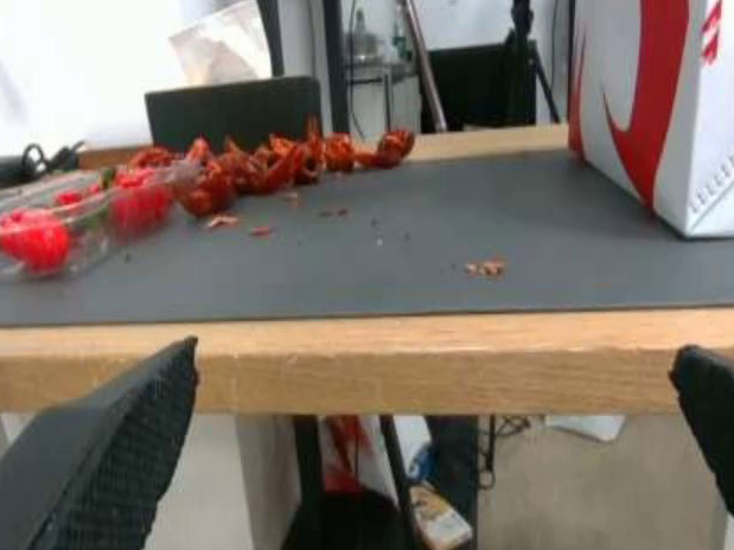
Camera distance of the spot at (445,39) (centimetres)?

I'd estimate 284.5 centimetres.

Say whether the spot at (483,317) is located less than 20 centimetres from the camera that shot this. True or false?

False

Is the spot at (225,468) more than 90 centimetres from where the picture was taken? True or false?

True

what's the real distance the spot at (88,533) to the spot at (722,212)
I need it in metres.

Roughly 0.310 metres.

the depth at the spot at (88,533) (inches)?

I'd say 3.3 inches.

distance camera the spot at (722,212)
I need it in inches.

It's about 11.5 inches away.

